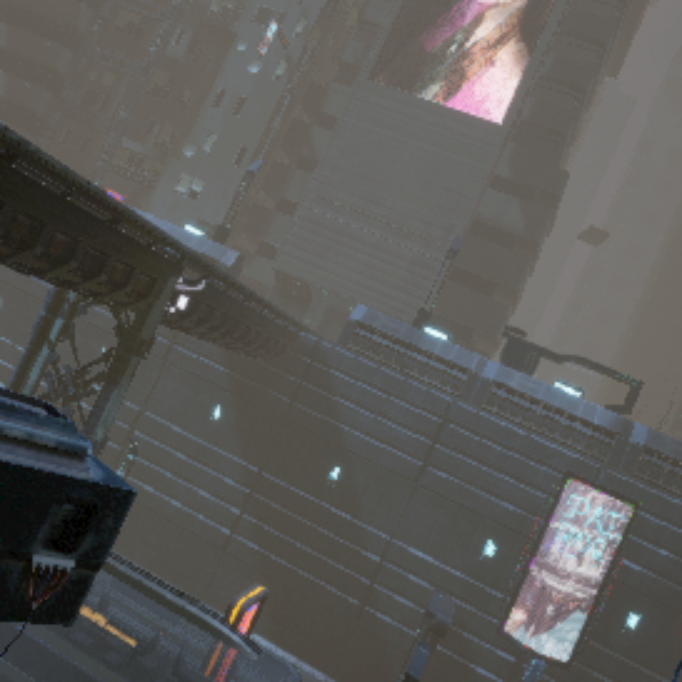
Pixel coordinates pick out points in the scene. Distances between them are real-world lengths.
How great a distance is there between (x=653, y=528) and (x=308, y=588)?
1325cm

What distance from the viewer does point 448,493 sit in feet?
106

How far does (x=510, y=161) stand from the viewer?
47662mm

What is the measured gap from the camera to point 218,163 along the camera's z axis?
4913cm

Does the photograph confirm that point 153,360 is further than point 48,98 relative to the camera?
No

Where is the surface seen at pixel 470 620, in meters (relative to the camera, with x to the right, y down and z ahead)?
(4.76, 10.55, 31.51)

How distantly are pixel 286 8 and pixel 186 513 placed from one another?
1286 inches

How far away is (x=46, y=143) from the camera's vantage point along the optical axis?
49.2 m

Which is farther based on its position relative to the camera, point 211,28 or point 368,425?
point 211,28

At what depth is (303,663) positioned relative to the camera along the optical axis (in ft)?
106

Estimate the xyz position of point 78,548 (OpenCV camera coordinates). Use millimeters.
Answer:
(-2141, 1658, 6381)

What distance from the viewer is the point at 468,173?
4491cm

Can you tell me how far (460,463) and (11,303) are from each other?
21769 mm

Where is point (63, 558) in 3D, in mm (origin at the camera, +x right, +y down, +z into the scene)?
(-2238, 1720, 6309)

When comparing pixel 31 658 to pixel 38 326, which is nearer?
pixel 31 658

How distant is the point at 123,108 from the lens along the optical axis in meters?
48.3

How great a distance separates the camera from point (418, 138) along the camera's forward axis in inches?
1797

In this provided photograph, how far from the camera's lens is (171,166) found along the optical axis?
4965cm

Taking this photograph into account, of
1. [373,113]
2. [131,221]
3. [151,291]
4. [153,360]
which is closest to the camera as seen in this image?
[131,221]

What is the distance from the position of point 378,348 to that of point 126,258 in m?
17.0

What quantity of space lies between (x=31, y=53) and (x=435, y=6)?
112 ft

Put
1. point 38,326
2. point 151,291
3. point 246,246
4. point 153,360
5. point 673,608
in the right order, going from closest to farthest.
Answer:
point 151,291
point 38,326
point 673,608
point 153,360
point 246,246

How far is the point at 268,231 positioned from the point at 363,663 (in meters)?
26.8
